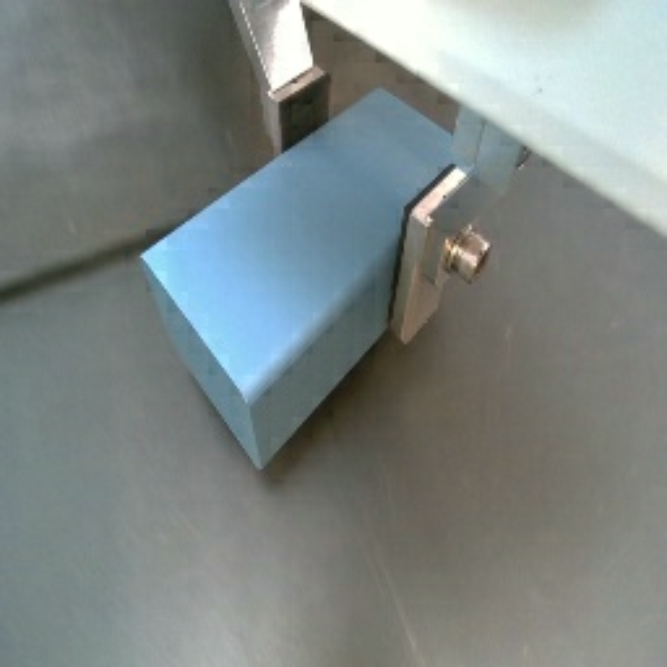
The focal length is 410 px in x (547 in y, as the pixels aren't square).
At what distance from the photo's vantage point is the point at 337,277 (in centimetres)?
11.8

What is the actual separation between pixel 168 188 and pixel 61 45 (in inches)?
2.21

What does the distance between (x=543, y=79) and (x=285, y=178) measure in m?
0.092

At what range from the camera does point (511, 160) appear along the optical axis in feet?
0.322

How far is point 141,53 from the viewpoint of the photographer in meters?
0.170

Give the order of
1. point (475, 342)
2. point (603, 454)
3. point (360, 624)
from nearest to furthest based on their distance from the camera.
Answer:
point (360, 624), point (603, 454), point (475, 342)

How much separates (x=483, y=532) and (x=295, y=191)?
10.0 cm

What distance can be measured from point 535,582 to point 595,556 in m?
0.020

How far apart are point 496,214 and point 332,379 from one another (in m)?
0.114

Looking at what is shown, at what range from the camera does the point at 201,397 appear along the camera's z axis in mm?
148

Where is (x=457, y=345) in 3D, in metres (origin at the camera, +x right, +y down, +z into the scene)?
(0.051, 0.003, 0.157)

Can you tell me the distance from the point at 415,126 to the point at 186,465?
0.407 ft

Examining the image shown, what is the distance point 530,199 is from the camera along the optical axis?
0.200 m

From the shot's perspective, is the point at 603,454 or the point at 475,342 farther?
the point at 475,342

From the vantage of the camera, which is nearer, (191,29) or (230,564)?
(230,564)

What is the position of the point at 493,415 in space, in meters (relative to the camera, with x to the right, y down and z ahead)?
(0.059, 0.021, 0.143)

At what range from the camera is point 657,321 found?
0.162 m

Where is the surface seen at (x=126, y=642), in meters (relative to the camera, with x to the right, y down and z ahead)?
(-0.055, 0.063, 0.111)

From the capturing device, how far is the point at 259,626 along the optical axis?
11.2 centimetres

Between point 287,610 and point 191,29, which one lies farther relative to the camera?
point 191,29

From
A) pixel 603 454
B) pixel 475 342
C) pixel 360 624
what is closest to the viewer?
pixel 360 624

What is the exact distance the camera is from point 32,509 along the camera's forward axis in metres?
0.129

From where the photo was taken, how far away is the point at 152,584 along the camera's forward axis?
0.118m
